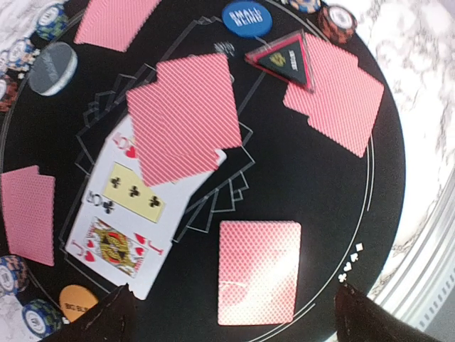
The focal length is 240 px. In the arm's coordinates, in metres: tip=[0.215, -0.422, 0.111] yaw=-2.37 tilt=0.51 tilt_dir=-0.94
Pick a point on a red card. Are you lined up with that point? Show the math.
Red card: pixel (259, 252)
Going straight down, the gripper lands at: (225, 252)
Gap right in the image ≈ 0.026 m
Gap up in the image ≈ 0.000 m
Image right, in the arm's axes = (cos(yaw), sin(yaw)) = (cos(-2.37), sin(-2.37)) = (-0.717, -0.697)
Image up, in the arm's axes = (-sin(yaw), cos(yaw)) = (0.697, -0.717)
Move = gap right · image right + gap up · image up = 0.026 · (-0.717, -0.697) + 0.000 · (0.697, -0.717) = (-0.019, -0.018) m
Target = tip + move = (0.215, -0.422) + (-0.019, -0.018) = (0.196, -0.440) m
Length of the move = √((-0.019)² + (-0.018)²) = 0.026 m
Lined up (within 0.02 m)? 0.026 ≥ 0.02, so no
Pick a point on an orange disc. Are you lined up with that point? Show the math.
Orange disc: pixel (78, 299)
Going straight down, the gripper lands at: (225, 252)
Gap right in the image ≈ -0.141 m
Gap up in the image ≈ -0.055 m
Image right, in the arm's axes = (cos(yaw), sin(yaw)) = (cos(-2.37), sin(-2.37)) = (-0.717, -0.697)
Image up, in the arm's axes = (-sin(yaw), cos(yaw)) = (0.697, -0.717)
Move = gap right · image right + gap up · image up = -0.141 · (-0.717, -0.697) + (-0.055) · (0.697, -0.717) = (0.063, 0.138) m
Target = tip + move = (0.215, -0.422) + (0.063, 0.138) = (0.278, -0.284) m
Length of the move = √(0.063² + 0.138²) = 0.152 m
Lined up (within 0.02 m)? 0.152 ≥ 0.02, so no
